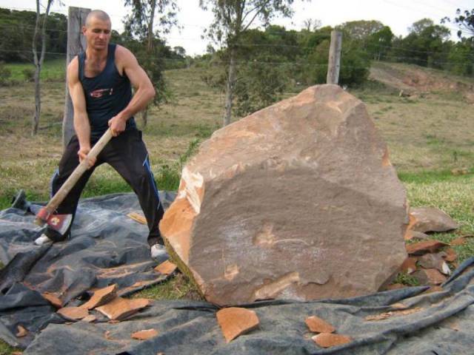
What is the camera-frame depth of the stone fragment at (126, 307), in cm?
360.2
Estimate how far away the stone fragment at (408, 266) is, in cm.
423.8
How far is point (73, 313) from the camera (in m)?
3.621
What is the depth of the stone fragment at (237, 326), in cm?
321.9
